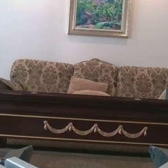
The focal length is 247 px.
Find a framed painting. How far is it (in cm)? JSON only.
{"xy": [100, 12], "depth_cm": 328.2}
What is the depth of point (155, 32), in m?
3.271
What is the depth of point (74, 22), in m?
3.286
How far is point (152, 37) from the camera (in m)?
3.269
